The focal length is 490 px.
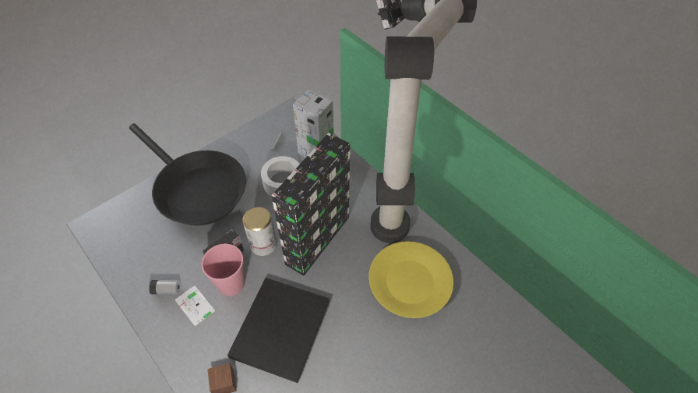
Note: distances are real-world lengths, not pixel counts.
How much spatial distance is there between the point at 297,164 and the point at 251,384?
22.04 inches

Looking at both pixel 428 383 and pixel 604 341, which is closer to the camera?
pixel 428 383

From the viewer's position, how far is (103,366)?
1.913 meters

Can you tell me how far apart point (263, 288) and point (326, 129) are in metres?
0.431

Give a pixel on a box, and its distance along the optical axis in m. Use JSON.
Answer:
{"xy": [280, 330], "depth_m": 1.081}

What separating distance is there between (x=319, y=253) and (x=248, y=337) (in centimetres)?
25.9

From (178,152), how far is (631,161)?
7.688 ft

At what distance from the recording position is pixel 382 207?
46.25 inches

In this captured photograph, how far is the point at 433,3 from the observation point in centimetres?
110.6

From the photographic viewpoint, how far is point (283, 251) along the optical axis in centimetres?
114.0

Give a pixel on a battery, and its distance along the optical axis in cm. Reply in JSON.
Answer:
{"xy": [164, 287], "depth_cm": 112.6}

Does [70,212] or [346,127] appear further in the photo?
[70,212]

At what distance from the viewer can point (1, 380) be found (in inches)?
74.01

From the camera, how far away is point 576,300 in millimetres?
1342

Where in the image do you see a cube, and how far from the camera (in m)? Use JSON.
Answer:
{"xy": [221, 379], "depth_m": 0.994}

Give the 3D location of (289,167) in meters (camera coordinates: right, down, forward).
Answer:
(-0.162, -0.079, 1.345)

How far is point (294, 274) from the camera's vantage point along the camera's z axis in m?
1.183

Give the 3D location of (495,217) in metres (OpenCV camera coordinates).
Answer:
(0.421, 0.062, 1.425)

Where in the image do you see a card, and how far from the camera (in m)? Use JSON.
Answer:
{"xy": [195, 306], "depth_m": 1.133}

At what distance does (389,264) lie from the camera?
3.915 ft

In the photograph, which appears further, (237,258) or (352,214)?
(352,214)
